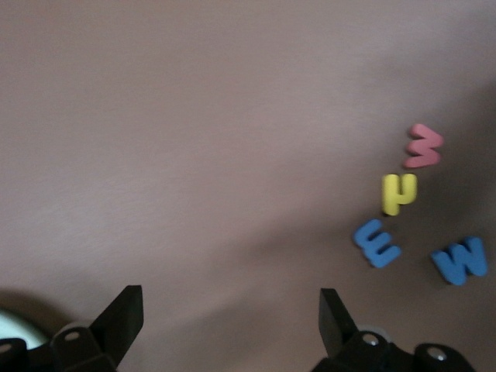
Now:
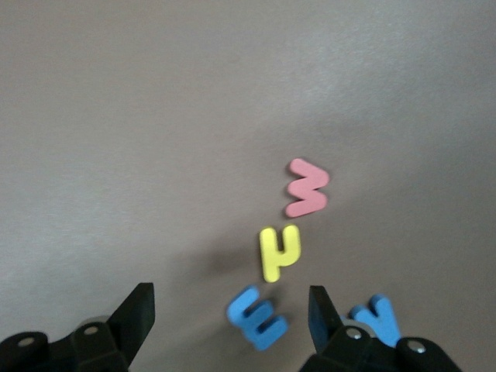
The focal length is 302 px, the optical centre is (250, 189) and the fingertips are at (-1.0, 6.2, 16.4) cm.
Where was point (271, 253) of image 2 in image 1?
[392, 194]
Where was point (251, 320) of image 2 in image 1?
[373, 243]
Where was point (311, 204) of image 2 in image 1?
[426, 159]
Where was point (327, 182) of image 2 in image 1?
[441, 143]
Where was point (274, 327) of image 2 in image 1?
[391, 250]
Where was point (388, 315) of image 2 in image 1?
[479, 252]
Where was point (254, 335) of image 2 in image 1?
[374, 254]
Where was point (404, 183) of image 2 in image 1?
out of view
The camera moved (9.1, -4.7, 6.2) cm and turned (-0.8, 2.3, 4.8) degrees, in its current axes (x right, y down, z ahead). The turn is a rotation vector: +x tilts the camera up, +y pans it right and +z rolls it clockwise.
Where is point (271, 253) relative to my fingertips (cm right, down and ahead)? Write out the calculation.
In image 1: (392, 194)
Lens distortion: small
Corrected for the turn = (392, 194) rotated by (0.8, -2.3, -4.8) degrees = (377, 179)
Shift in x = 377 - 271 = 106 px
Pixels from centre = 377 - 250 = 127 px
Depth = (focal length * move right - pixels from centre * move ahead) / shift = (302 * 9.1 - 127 * 6.2) / 106 = (2748.2 - 787.4) / 106 = 1960.8 / 106 = 18.5 cm
Right of the camera = (x - centre x) * depth / focal length = (271 - 250) * 18.5 / 302 = 1.3 cm
Down from the camera = (y - centre y) * depth / focal length = (253 - 189) * 18.5 / 302 = 3.9 cm
From the fingertips = (right, down, depth) - fingertips = (1.3, 3.9, 18.5) - (-1.0, 6.2, 16.4) = (2.3, -2.3, 2.1) cm
Between the fingers? no
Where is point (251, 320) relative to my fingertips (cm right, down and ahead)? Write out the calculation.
In image 1: (373, 243)
Lens distortion: small
Corrected for the turn = (373, 243) rotated by (0.8, -2.3, -4.8) degrees = (363, 228)
Shift in x = 363 - 251 = 112 px
Pixels from centre = 363 - 250 = 113 px
Depth = (focal length * move right - pixels from centre * move ahead) / shift = (302 * 9.1 - 113 * 6.2) / 112 = (2748.2 - 700.6) / 112 = 2047.6 / 112 = 18.3 cm
Right of the camera = (x - centre x) * depth / focal length = (251 - 250) * 18.3 / 302 = 0.1 cm
Down from the camera = (y - centre y) * depth / focal length = (320 - 189) * 18.3 / 302 = 7.9 cm
From the fingertips = (right, down, depth) - fingertips = (0.1, 7.9, 18.3) - (-1.0, 6.2, 16.4) = (1.1, 1.7, 1.9) cm
Between the fingers? no
